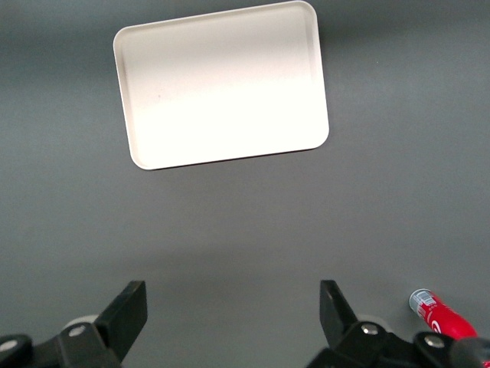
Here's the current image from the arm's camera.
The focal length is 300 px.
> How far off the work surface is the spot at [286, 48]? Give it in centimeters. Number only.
0.0
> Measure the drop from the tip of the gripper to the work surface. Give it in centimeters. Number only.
41.6
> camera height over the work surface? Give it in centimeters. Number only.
56.5
